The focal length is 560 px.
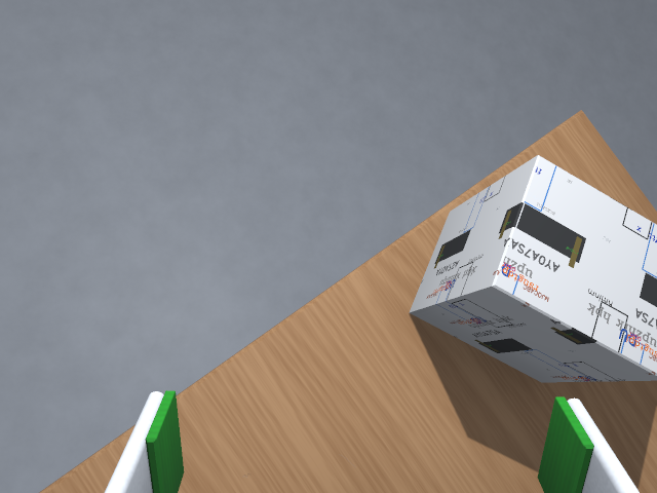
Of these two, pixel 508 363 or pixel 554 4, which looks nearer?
pixel 508 363

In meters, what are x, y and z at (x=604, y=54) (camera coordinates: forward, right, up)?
(1.554, 0.770, 0.535)

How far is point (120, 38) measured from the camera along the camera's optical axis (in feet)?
3.912

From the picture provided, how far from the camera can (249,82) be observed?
124.7 cm

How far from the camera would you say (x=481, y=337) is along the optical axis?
0.277 metres

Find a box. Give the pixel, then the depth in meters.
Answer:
(547,278), 0.223 meters

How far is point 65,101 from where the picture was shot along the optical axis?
112.9 cm

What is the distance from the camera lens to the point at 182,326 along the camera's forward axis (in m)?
1.083

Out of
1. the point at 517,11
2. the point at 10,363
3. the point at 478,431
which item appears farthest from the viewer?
the point at 517,11

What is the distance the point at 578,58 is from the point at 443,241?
57.95 inches

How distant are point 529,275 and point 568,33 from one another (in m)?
1.561

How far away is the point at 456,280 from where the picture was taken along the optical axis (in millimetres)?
253

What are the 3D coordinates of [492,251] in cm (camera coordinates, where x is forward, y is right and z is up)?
(23.2, 6.8, -0.2)

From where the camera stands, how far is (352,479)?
0.869 ft

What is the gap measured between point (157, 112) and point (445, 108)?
67.9 cm

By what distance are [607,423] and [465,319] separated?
0.386ft

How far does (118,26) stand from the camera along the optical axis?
1.198 m

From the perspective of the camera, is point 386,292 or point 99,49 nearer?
point 386,292
